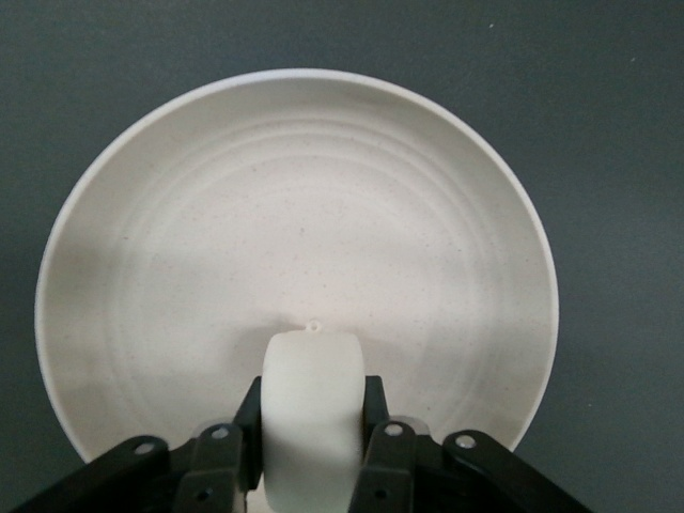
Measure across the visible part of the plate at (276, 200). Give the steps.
Real span: about 18.6 cm
Edges: (41, 269), (551, 253)
Span in the image = sqrt((551 - 41)^2 + (269 - 253)^2) = 510 px
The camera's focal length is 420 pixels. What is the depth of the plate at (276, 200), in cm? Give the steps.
Depth = focal length * real span / span in the image = 420 * 18.6 / 510 = 15.3 cm
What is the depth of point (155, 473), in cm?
10.5
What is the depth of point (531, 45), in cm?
16.7
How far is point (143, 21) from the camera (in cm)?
15.4
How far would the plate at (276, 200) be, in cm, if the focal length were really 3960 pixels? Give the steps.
Depth = focal length * real span / span in the image = 3960 * 18.6 / 510 = 144.4 cm
